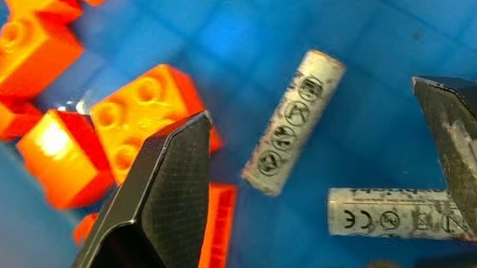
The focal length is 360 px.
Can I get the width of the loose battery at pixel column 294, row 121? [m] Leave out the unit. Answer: 0.014
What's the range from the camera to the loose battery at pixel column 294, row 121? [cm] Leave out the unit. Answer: 11.7
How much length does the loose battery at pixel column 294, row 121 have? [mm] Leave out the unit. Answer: 50
